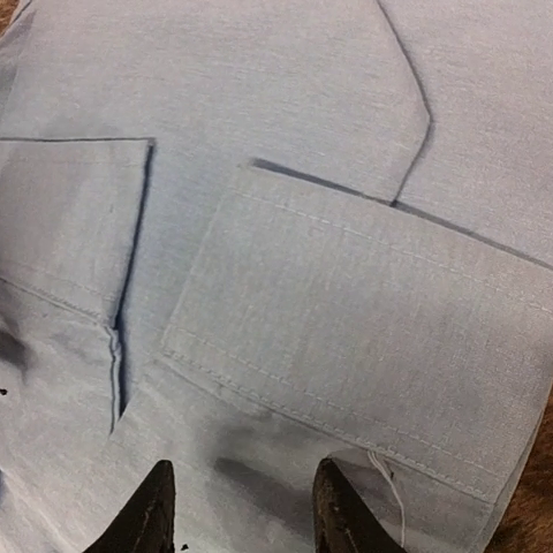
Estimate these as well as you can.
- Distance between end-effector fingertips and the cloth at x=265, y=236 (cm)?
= 6.4
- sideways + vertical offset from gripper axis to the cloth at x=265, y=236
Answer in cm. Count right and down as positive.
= (0.5, -5.2)
